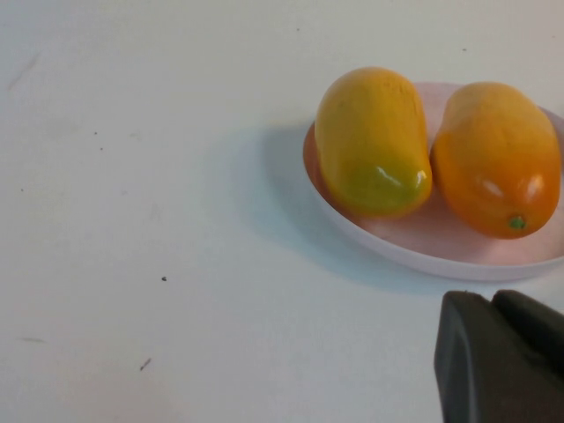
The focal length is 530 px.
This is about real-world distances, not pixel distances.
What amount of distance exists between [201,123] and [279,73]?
9.4 centimetres

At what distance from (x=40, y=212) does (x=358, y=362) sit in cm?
21.3

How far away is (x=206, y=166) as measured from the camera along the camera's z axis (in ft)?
1.177

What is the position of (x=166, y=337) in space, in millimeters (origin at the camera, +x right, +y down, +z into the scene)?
(-54, 58, 259)

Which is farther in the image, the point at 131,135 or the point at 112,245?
the point at 131,135

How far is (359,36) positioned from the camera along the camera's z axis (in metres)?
0.496

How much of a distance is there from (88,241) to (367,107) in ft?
0.578

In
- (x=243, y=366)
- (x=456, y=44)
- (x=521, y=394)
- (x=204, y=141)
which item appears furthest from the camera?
(x=456, y=44)

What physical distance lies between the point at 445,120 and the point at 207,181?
0.497ft

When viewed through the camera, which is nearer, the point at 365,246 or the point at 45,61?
the point at 365,246

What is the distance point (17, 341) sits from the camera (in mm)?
261

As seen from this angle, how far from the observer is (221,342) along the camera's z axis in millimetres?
255

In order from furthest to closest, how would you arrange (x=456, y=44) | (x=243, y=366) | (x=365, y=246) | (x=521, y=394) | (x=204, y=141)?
(x=456, y=44) > (x=204, y=141) > (x=365, y=246) > (x=243, y=366) > (x=521, y=394)

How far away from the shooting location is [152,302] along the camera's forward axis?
0.902 feet

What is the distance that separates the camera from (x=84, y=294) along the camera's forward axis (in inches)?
11.06

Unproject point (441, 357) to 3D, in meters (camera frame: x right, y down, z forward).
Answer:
(0.034, 0.029, 0.110)

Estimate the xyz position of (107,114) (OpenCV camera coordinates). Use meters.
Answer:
(-0.131, -0.081, 0.412)

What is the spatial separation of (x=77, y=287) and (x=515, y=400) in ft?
0.837

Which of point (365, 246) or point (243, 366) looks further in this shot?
point (365, 246)

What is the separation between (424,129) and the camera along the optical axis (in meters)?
0.297

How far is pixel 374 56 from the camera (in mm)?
464

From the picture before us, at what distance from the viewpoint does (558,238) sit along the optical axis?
0.959 ft

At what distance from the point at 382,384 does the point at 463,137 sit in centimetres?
13.8
